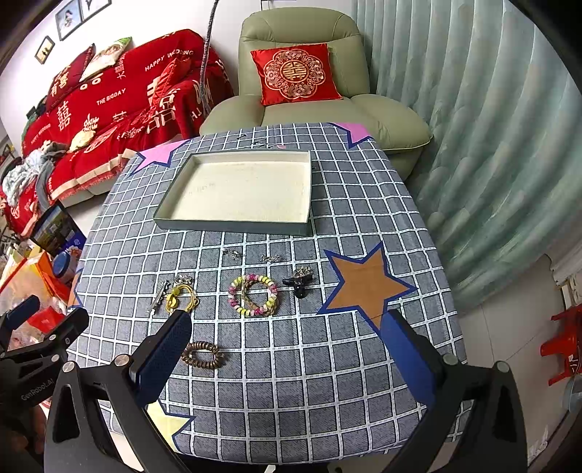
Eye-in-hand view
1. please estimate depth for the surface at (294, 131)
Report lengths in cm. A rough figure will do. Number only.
56
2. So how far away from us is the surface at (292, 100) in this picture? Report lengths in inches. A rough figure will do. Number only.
36
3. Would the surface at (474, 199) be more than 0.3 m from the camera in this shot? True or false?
True.
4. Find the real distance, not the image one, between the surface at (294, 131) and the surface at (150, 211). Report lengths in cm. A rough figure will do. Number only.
43
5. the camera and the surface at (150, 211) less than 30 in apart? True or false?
True.
